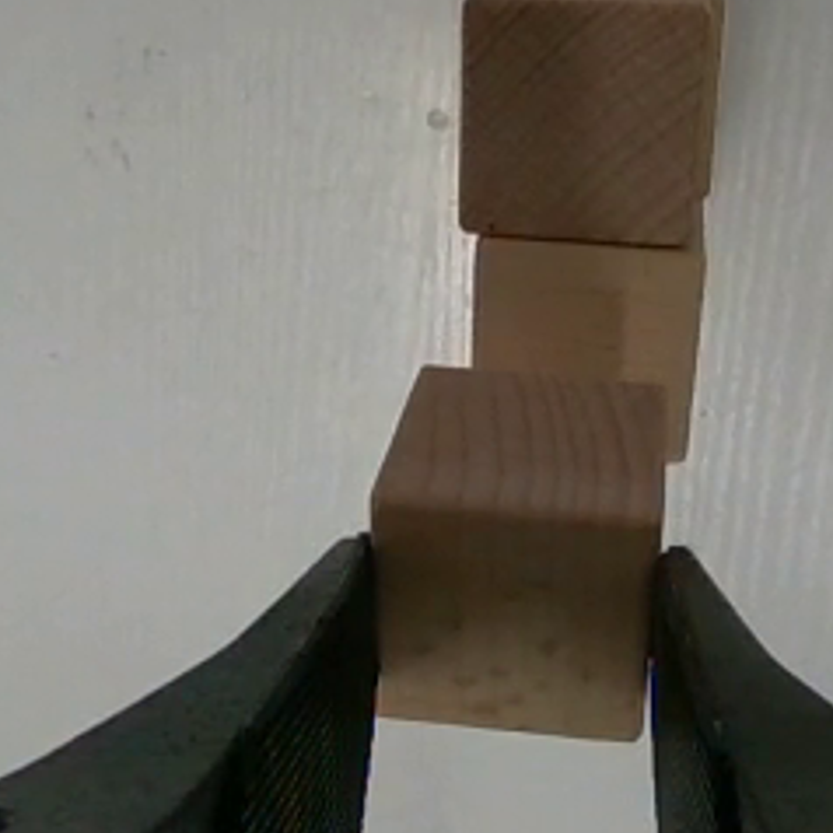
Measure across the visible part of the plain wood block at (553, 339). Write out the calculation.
Physical size ≈ 3.0 cm
Opposite edges: (474, 333), (697, 350)
Size in pixels = sqrt((697 - 474)^2 + (350 - 333)^2) = 224 px
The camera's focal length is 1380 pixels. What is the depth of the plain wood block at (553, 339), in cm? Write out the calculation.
Distance from the camera = focal length * physical size / size in pixels = 1380 * 3.0 / 224 = 18.5 cm
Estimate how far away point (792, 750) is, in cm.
8.9
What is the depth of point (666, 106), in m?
0.17
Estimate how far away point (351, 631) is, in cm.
12.7
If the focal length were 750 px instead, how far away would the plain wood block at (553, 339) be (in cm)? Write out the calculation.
Distance from the camera = focal length * physical size / size in pixels = 750 * 3.0 / 224 = 10.0 cm
